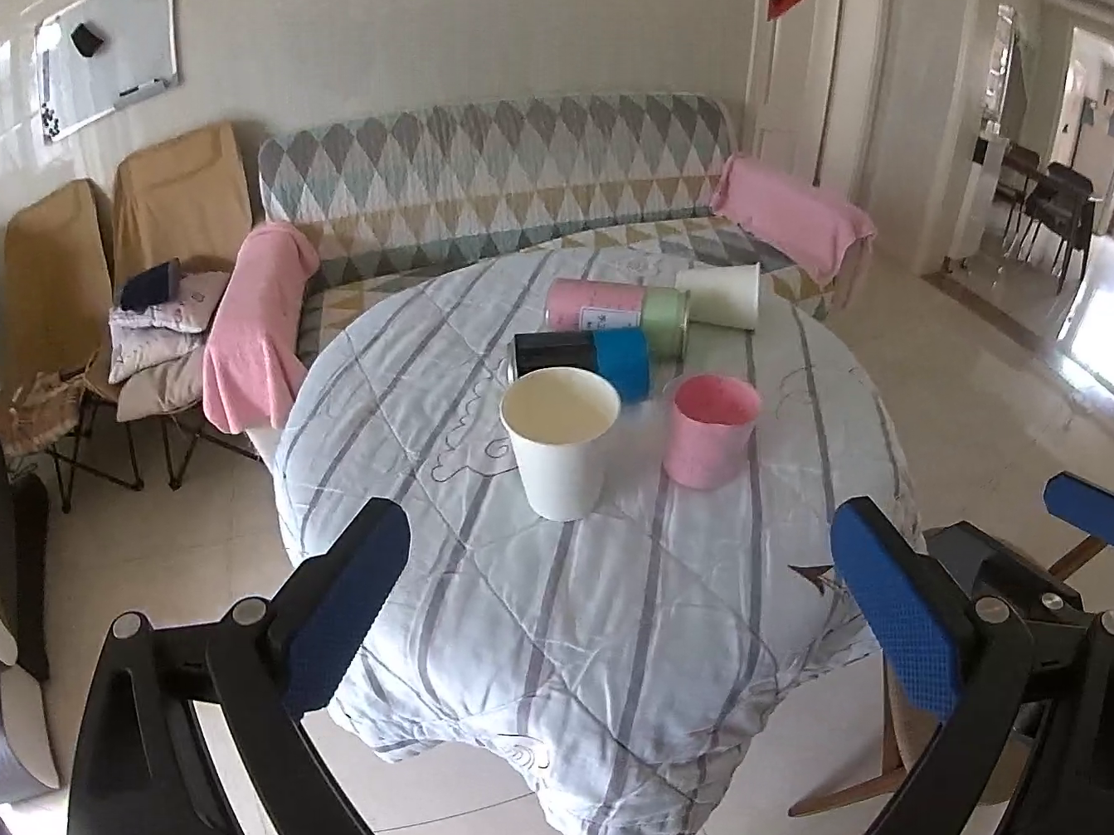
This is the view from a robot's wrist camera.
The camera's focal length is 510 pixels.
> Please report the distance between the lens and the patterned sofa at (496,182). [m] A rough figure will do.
1.41 metres.
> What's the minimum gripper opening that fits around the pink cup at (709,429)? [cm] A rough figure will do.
6 centimetres.
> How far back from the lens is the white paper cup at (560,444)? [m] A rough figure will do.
0.29 metres.
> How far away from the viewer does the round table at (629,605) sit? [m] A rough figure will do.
0.28 metres.
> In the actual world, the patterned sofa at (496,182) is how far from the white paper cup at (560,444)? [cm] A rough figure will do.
129 centimetres.
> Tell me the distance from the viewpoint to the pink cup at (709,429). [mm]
327 millimetres.
